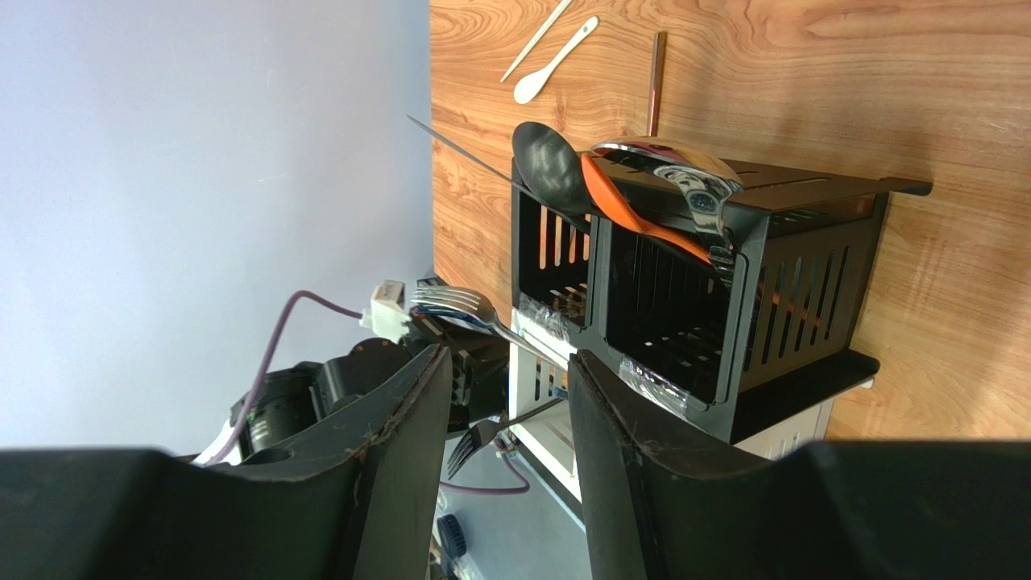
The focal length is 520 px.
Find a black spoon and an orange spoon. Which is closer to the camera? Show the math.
Black spoon: pixel (549, 166), depth ≈ 25.6 cm
Orange spoon: pixel (606, 196), depth ≈ 22.7 cm
Depths: 22.7 < 25.6
Closer: orange spoon
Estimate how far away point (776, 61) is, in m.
0.31
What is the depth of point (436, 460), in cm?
12.4
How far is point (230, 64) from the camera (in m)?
0.68
